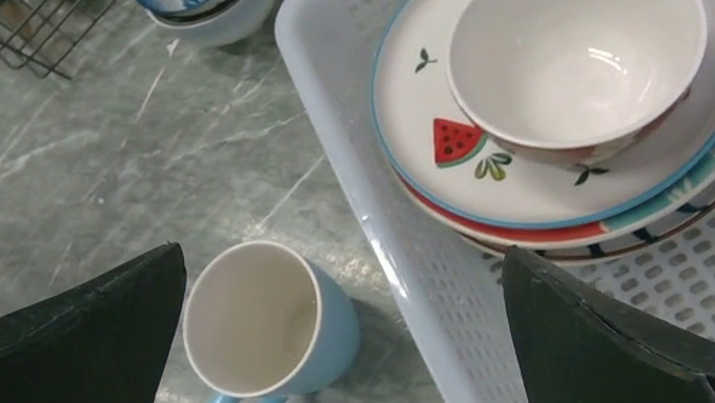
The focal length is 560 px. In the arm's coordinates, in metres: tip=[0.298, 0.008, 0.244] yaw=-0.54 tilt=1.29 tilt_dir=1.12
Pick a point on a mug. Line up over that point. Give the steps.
Mug: at (271, 325)
Spot straight below the gripper: (437, 333)
Error right in the image ≈ -0.126 m
Error up in the image ≈ 0.021 m
Image right, in the arm's axes = (cos(yaw), sin(yaw)) = (cos(-0.54), sin(-0.54)) = (0.858, -0.514)
Image up, in the arm's axes = (-sin(yaw), cos(yaw)) = (0.514, 0.858)
Move = error right × image right + error up × image up = -0.126 × (0.858, -0.514) + 0.021 × (0.514, 0.858) = (-0.097, 0.083) m
Goal = tip + move = (0.298, 0.008) + (-0.097, 0.083) = (0.201, 0.091) m
Length of the move = √((-0.097)² + 0.083²) = 0.128 m
Lined up already (within 0.02 m)? 0.128 ≥ 0.02, so no
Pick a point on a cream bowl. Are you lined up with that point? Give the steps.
Cream bowl: at (575, 50)
Spot straight below the gripper: (437, 333)
Error right in the image ≈ 0.080 m
Error up in the image ≈ 0.138 m
Image right, in the arm's axes = (cos(yaw), sin(yaw)) = (cos(-0.54), sin(-0.54)) = (0.858, -0.514)
Image up, in the arm's axes = (-sin(yaw), cos(yaw)) = (0.514, 0.858)
Move = error right × image right + error up × image up = 0.080 × (0.858, -0.514) + 0.138 × (0.514, 0.858) = (0.140, 0.077) m
Goal = tip + move = (0.298, 0.008) + (0.140, 0.077) = (0.438, 0.085) m
Length of the move = √(0.140² + 0.077²) = 0.160 m
Lined up (within 0.02 m)? 0.160 ≥ 0.02, so no
